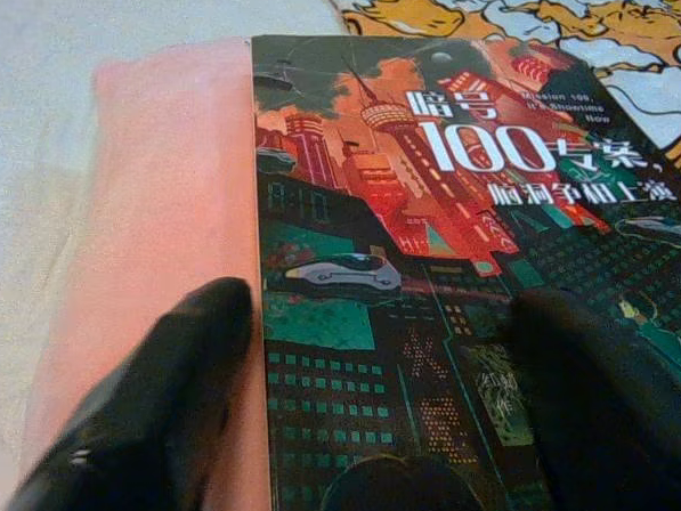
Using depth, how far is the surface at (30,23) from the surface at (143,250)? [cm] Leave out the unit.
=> 50.9
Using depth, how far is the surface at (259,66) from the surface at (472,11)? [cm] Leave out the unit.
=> 56.3
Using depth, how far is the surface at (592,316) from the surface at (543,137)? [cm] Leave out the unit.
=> 9.5
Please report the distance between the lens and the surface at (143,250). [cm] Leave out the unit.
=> 13.6
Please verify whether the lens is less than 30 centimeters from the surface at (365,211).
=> yes
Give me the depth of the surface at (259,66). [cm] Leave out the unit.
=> 16.7
